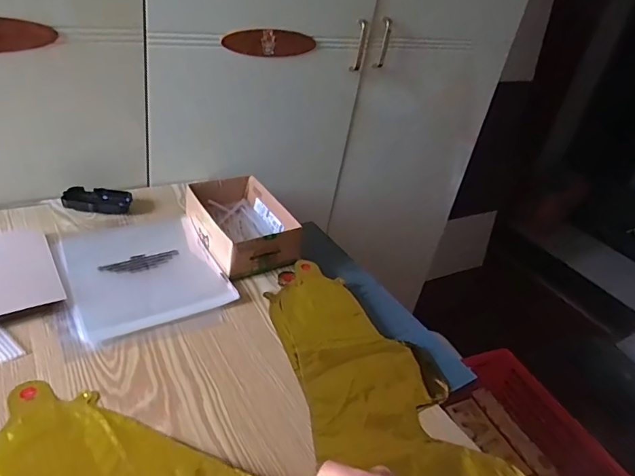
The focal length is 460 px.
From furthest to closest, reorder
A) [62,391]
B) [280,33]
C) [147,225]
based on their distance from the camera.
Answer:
1. [280,33]
2. [147,225]
3. [62,391]

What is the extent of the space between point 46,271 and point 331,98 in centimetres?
69.5

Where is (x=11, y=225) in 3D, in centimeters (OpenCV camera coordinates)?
(-49.2, -1.9, 70.7)

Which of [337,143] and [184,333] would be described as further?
[337,143]

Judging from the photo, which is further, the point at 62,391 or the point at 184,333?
the point at 184,333

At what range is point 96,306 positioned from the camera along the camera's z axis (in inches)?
23.50

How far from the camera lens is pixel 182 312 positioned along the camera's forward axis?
2.045 feet

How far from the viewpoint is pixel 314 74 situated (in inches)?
39.84

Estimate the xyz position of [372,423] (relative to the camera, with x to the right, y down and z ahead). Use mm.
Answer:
(60, 206, 539)

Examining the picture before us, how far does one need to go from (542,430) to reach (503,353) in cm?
16.5

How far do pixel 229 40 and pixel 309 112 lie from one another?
11.88 inches

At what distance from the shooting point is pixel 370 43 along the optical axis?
100.3cm

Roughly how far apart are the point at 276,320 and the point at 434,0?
45.27 inches

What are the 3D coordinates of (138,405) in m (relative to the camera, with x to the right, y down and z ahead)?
(-0.195, 0.181, 0.502)

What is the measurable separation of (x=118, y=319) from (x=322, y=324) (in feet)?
0.898

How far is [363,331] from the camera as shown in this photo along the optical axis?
0.659 m

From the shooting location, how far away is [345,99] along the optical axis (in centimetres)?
104.6

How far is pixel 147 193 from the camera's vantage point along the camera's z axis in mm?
853

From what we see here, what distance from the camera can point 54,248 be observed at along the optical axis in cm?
66.1

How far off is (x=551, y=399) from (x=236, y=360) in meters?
0.744

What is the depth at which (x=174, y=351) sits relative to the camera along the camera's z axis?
57.0cm

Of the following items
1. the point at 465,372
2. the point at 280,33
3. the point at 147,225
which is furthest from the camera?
the point at 280,33
